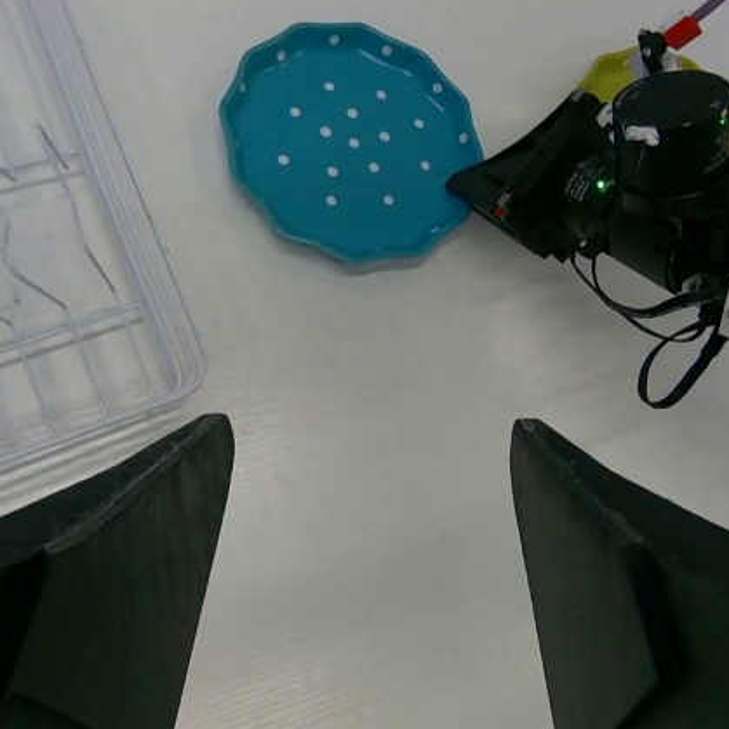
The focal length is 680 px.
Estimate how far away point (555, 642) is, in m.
0.110
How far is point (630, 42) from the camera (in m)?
0.631
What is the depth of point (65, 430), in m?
0.411
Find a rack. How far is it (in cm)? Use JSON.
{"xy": [26, 284], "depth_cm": 42.3}
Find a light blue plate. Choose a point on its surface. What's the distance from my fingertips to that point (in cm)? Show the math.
Where the fingertips would meet: at (371, 429), depth ≈ 14.9 cm
Light blue plate: at (347, 127), depth ≈ 51.0 cm
Ahead = object depth - fingertip depth = 51.0 - 14.9 = 36.1 cm
Right of the fingertips ≈ -3.1 cm
Down from the fingertips ≈ -18.5 cm
Distance = √(ahead² + right² + down²) = √(36.1² + (-3.1)² + (-18.5)²) = 40.7 cm
